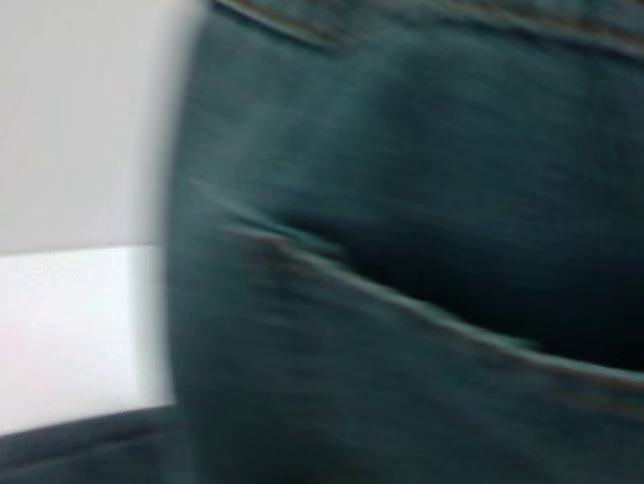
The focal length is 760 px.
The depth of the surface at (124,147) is 0.432 metres.
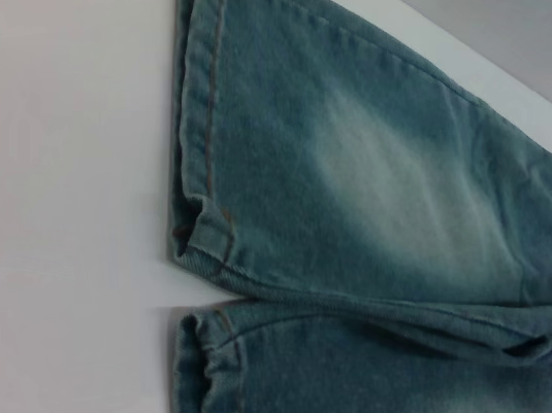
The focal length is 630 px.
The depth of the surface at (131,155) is 0.224 metres.
